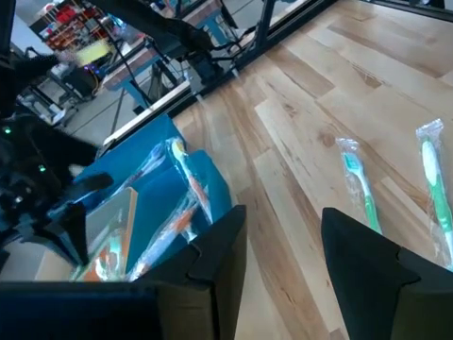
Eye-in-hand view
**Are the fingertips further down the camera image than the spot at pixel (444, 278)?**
No.

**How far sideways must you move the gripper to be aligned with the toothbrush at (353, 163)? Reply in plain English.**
Best guess: 10.0cm right.

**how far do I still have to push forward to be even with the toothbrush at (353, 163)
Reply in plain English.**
Roughly 24.7cm ahead of the tips.

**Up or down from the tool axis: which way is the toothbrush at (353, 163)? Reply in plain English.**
It's down in the gripper's frame.

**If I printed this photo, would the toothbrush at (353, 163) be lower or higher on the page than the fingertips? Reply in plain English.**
In the photo, the toothbrush at (353, 163) appears higher than the fingertips.

